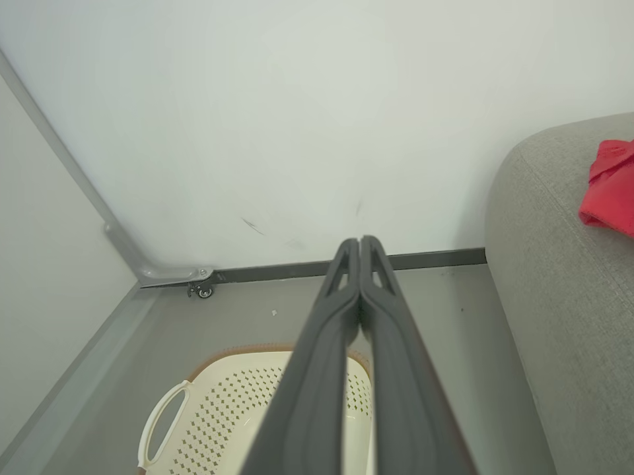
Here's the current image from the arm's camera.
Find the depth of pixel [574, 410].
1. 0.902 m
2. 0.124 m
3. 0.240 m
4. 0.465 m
3
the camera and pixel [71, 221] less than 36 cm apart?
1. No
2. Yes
1
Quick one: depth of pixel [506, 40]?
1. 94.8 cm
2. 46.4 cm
2
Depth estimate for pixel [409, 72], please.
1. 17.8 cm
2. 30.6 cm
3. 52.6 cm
3
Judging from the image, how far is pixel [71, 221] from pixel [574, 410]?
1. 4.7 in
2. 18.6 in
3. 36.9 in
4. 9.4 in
3
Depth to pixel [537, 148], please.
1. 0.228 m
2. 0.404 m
2
